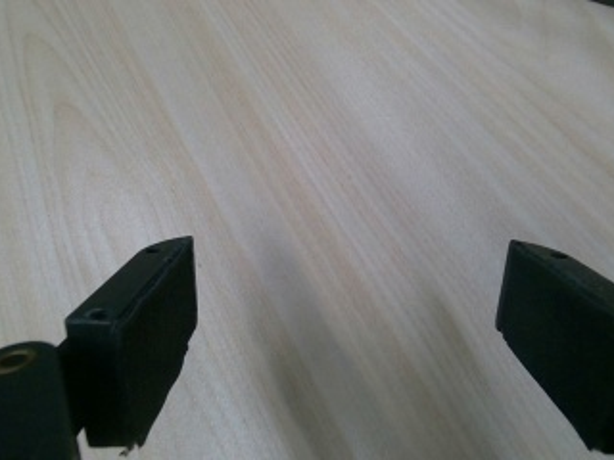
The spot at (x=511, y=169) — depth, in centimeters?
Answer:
13.7 centimeters
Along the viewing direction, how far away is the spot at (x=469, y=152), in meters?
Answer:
0.141 meters
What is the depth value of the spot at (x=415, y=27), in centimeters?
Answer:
15.9 centimeters
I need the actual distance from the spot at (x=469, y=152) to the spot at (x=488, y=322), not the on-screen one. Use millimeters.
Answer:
57 millimeters
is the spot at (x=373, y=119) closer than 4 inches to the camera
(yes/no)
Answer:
no
